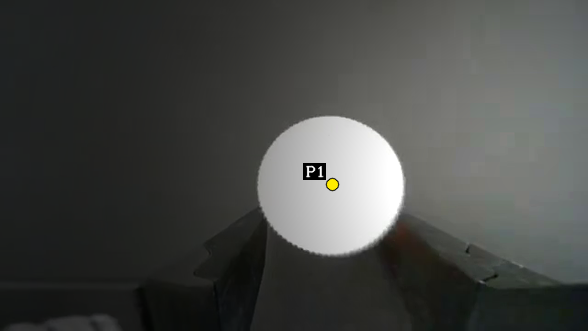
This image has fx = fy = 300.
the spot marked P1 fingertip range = 38mm.
